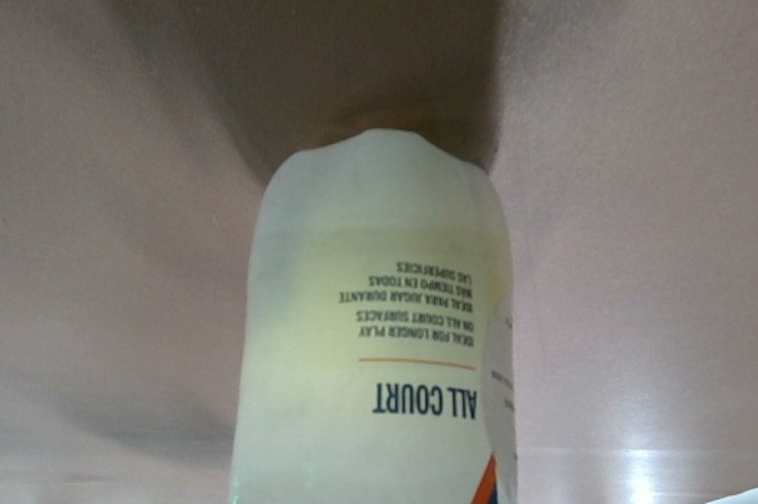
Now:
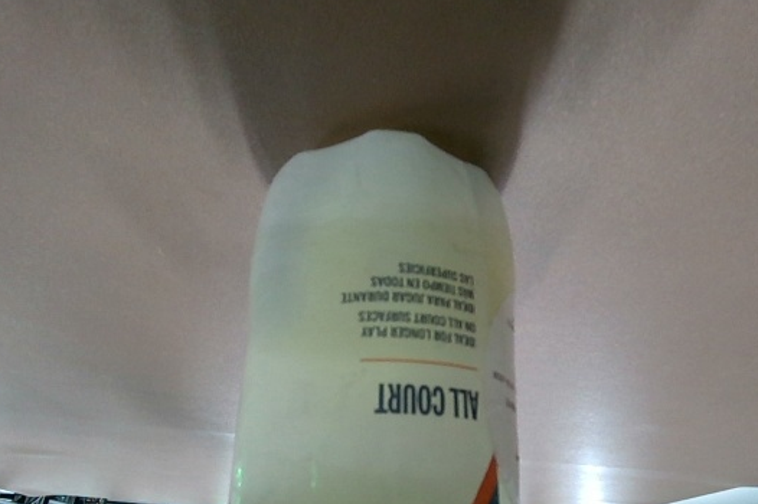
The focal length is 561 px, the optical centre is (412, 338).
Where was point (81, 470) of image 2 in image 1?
[135, 496]
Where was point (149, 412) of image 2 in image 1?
[202, 425]
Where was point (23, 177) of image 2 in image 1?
[64, 139]
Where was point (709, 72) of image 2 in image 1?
out of view
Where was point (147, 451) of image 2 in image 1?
[201, 470]
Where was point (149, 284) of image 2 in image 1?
[202, 267]
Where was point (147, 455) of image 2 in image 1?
[200, 475]
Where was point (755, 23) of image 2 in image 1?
out of view
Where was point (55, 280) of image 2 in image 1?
[102, 272]
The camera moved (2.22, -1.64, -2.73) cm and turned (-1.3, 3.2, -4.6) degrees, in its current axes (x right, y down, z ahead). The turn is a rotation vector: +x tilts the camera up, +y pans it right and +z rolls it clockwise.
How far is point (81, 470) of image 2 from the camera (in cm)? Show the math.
Same point in image 1: (135, 496)
Lens distortion: small
With the camera's turn undone = (135, 496) rotated by (1.3, -3.2, 4.6) degrees = (85, 462)
Parallax in y = 462 - 470 = -8 px, too small to triangulate
Depth by eye: about 77.4 cm
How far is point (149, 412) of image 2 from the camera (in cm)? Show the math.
Same point in image 1: (202, 425)
Lens distortion: small
With the camera's turn undone = (202, 425) rotated by (1.3, -3.2, 4.6) degrees = (160, 395)
Parallax in y = 395 - 412 = -17 px
Pixels from centre = 395 - 338 = 57 px
Depth = (focal length * move down - pixels from centre * move ahead) / parallax = (561 * (-1.64) - 57 * (-2.73)) / (-17) = (-920.04 - (-155.61)) / (-17) = -764.43 / (-17) = 45.0 cm
